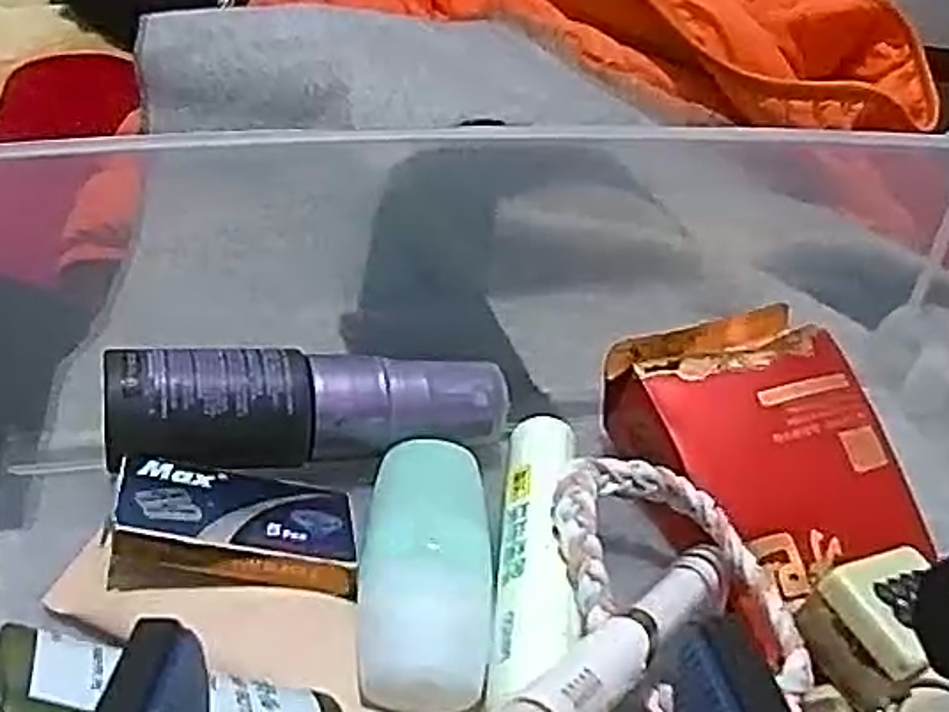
> In pixel coordinates with the origin at the top-left and y increasing downward, which has the smaller y value: the mint tube or the purple spray bottle at column 305, row 408? Return JSON.
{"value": "the purple spray bottle"}
> If this photo were rotated a quarter turn clockwise, which part would the red carton at column 774, row 448 end up in, top or bottom? Return JSON.
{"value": "bottom"}
> If the red carton at column 774, row 448 is the target, which direction of camera turn would worsen the aim, right or left? Return JSON.
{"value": "left"}
